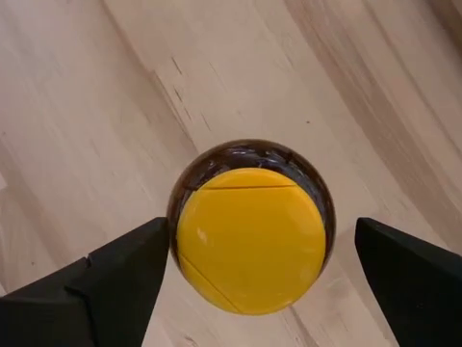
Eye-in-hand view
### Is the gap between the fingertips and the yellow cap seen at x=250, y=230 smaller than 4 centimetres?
yes

